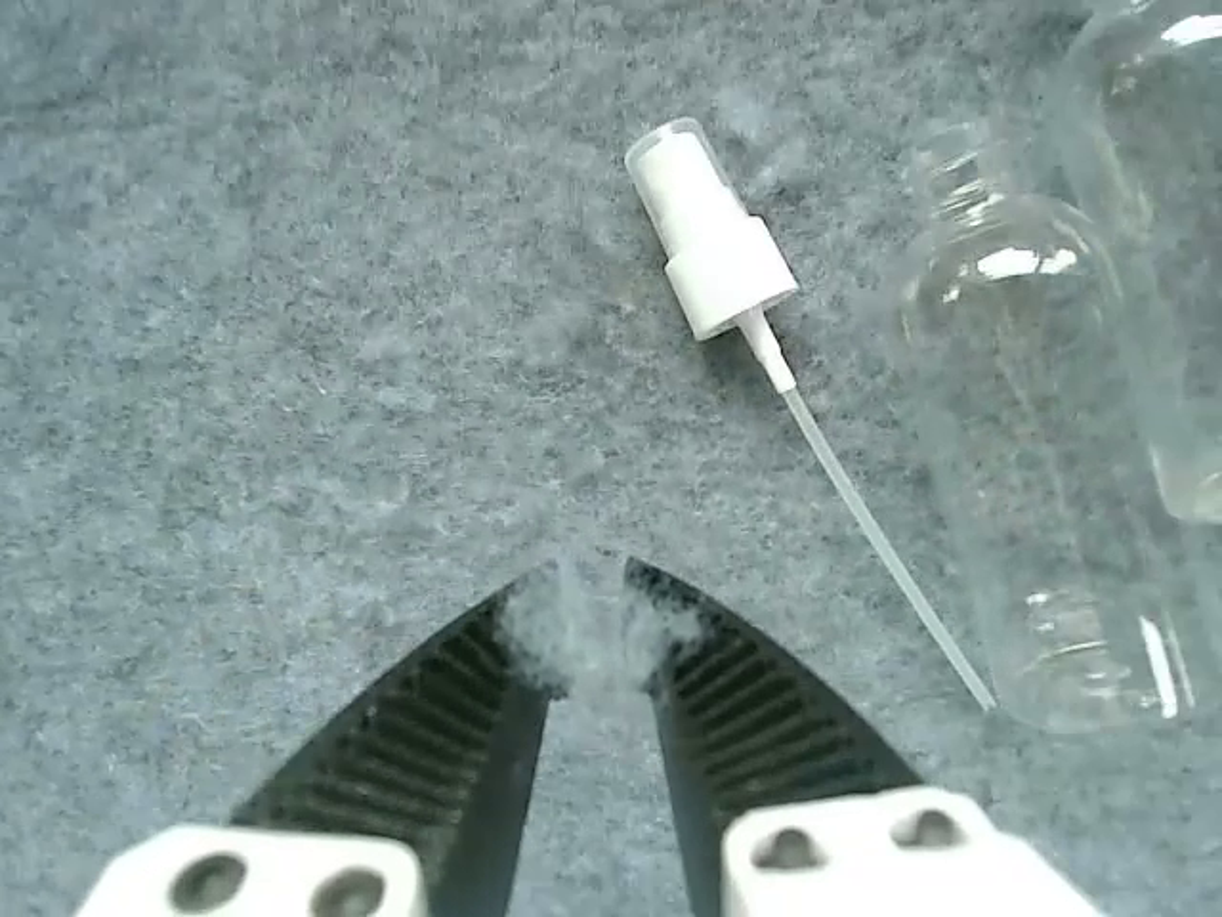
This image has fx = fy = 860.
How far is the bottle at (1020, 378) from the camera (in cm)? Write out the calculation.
True size: about 13.5 cm
Endpoints: (943, 128), (1127, 723)
Size in the image = sqrt((1127 - 943)^2 + (723 - 128)^2) = 623 px
Distance from the camera = focal length * true size / size in the image = 860 * 13.5 / 623 = 18.6 cm
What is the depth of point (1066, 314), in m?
0.182
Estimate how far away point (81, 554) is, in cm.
21.2
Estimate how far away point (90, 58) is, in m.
0.200
